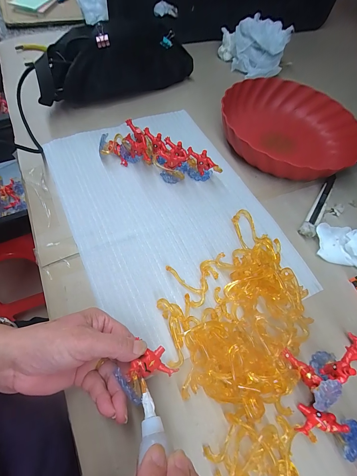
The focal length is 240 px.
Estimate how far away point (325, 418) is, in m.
0.23
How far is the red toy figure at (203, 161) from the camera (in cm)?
37.9
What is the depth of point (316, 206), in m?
0.37
